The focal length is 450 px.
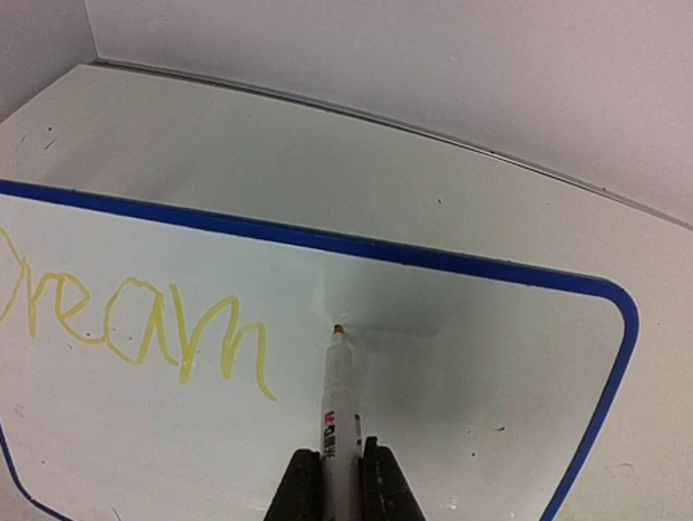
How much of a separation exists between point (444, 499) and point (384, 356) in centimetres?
7.8

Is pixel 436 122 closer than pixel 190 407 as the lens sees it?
No

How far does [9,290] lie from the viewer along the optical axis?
167 mm

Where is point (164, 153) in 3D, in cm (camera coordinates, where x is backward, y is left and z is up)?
(-47.6, 21.0, 12.2)

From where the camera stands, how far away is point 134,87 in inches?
22.64

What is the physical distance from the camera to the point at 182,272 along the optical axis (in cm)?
15.2

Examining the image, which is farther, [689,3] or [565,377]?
[689,3]

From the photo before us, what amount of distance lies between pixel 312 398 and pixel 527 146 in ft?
1.50

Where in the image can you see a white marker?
(339, 404)

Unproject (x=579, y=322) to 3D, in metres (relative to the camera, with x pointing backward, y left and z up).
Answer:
(-0.141, -0.081, -0.022)

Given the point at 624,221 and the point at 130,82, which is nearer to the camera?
the point at 624,221

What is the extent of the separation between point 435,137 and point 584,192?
19.8cm

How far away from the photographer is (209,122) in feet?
1.69

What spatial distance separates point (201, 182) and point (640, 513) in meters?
0.50

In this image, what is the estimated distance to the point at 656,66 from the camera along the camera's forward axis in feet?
1.19

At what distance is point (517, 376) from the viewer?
150 mm

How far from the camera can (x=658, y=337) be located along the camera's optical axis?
0.35m

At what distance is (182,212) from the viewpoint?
5.73 inches
